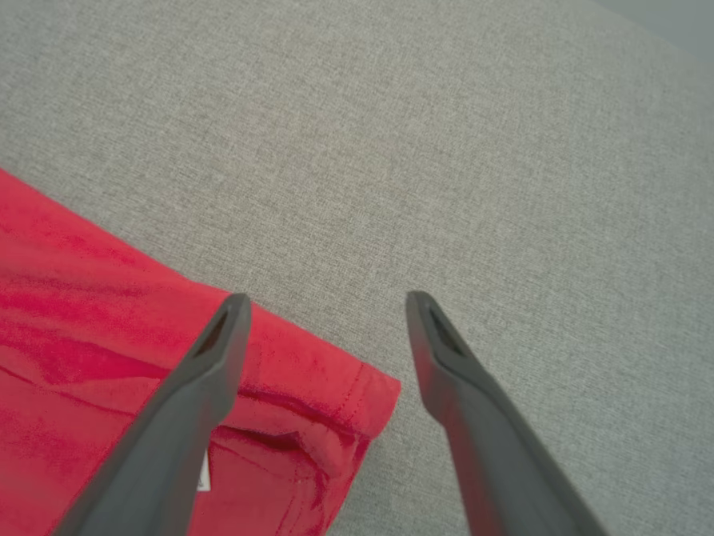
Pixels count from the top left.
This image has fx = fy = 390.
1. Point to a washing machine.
There isn't a washing machine in this view.
2. Point to any red hem.
(361, 394)
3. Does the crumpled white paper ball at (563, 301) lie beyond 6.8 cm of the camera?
I don't see the crumpled white paper ball anywhere in the frame.
